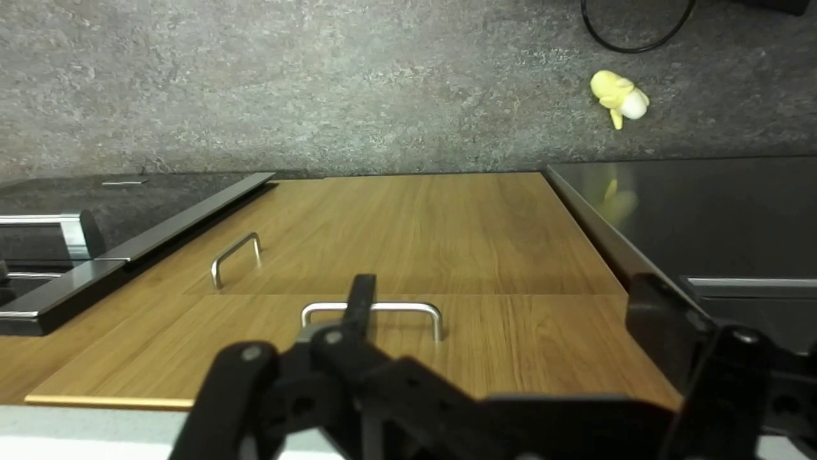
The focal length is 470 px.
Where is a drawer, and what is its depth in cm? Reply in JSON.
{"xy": [528, 344], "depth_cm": 33.5}
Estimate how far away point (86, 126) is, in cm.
110.6
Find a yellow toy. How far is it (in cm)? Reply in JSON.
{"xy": [622, 98], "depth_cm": 91.6}
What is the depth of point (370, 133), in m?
1.035
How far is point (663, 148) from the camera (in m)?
0.977
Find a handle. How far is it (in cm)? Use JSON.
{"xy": [256, 243], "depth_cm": 58.1}
